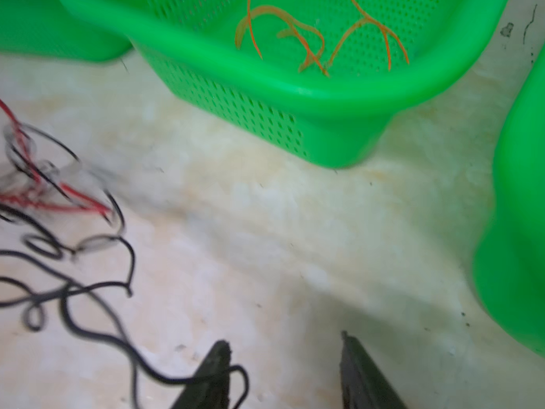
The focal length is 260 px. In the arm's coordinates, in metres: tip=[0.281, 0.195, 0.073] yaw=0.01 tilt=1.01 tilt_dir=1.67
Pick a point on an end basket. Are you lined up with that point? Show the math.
End basket: pixel (515, 226)
Going straight down, the gripper lands at: (299, 369)
Offset right in the image ≈ 0.072 m
Offset up in the image ≈ 0.031 m
Image right, in the arm's axes = (cos(yaw), sin(yaw)) = (cos(0.01), sin(0.01)) = (1.000, 0.010)
Image up, in the arm's axes = (-sin(yaw), cos(yaw)) = (-0.010, 1.000)
Move = offset right × image right + offset up × image up = 0.072 × (1.000, 0.010) + 0.031 × (-0.010, 1.000) = (0.072, 0.032) m
Goal = tip + move = (0.281, 0.195) + (0.072, 0.032) = (0.353, 0.227) m
Distance to move = √(0.072² + 0.032²) = 0.079 m
Lined up (within 0.02 m)? 0.079 ≥ 0.02, so no
